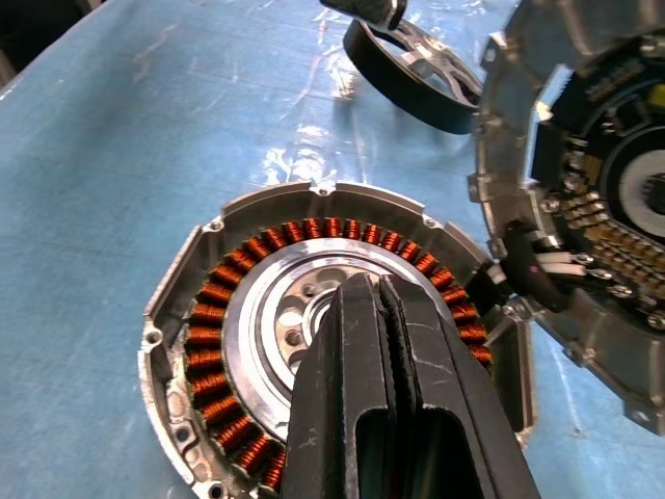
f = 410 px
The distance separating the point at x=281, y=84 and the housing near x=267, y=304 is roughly 14 cm.
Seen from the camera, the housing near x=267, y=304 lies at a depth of 11 cm.
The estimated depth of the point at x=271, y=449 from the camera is 9 cm.
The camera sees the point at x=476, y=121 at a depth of 10 cm.
